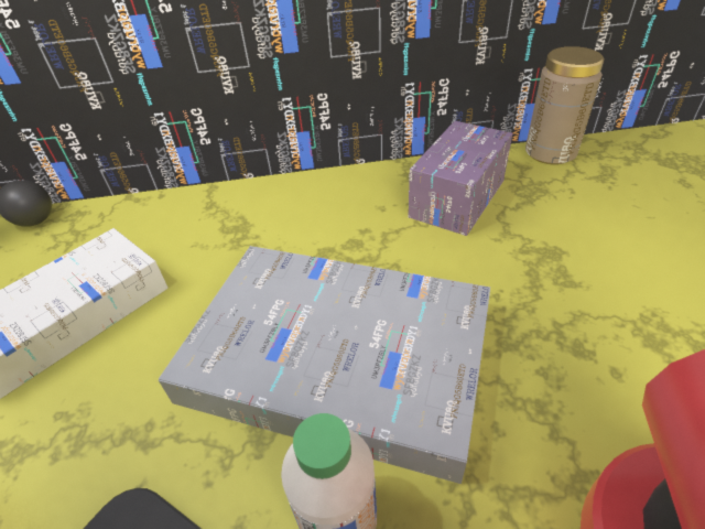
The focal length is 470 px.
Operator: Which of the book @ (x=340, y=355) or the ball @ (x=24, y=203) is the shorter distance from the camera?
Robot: the book
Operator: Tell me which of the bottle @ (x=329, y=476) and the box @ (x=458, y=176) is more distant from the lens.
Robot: the box
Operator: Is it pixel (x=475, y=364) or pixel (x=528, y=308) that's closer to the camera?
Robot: pixel (x=475, y=364)
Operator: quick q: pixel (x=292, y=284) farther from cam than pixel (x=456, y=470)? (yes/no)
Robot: yes
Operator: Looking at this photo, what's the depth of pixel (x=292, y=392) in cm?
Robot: roughly 35.5 centimeters
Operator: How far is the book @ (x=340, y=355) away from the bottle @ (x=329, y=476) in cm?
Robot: roughly 14.0 centimeters
